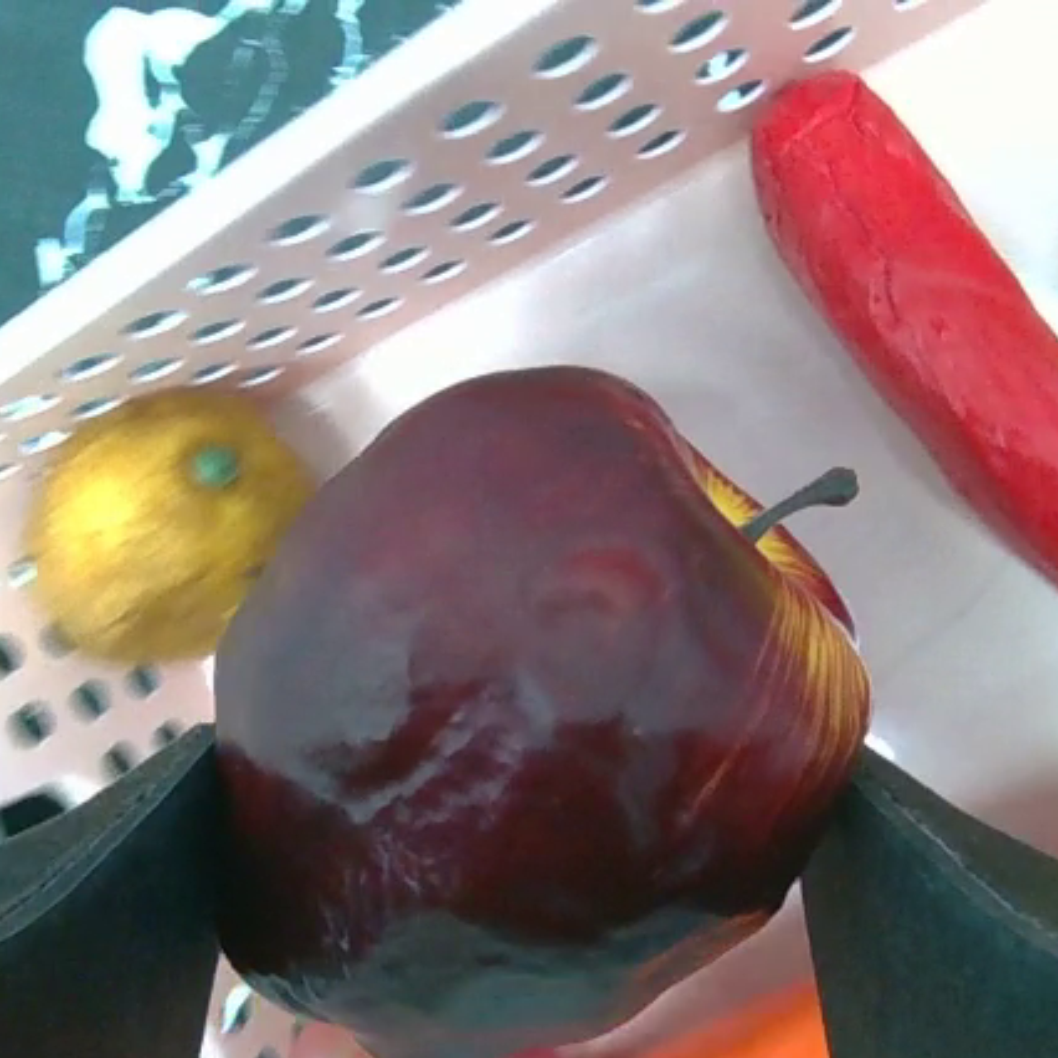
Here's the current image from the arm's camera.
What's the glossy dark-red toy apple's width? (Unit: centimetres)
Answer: around 8.0cm
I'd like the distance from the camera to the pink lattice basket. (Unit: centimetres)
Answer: around 14.5cm
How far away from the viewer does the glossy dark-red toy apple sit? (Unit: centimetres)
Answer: around 10.3cm
